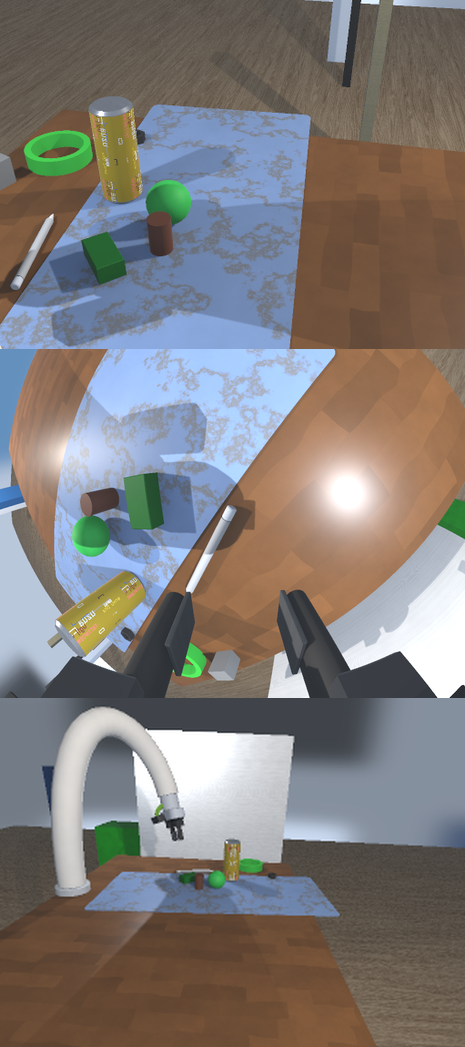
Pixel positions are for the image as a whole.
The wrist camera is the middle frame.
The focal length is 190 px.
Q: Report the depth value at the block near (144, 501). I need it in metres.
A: 0.175 metres.
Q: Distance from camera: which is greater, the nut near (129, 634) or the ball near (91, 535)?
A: The nut.
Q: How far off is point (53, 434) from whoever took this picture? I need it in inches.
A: 9.0 inches.
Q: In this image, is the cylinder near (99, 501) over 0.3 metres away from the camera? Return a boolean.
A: False
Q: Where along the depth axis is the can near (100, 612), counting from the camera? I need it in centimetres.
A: 16.5 centimetres.
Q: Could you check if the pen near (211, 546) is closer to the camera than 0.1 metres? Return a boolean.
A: False
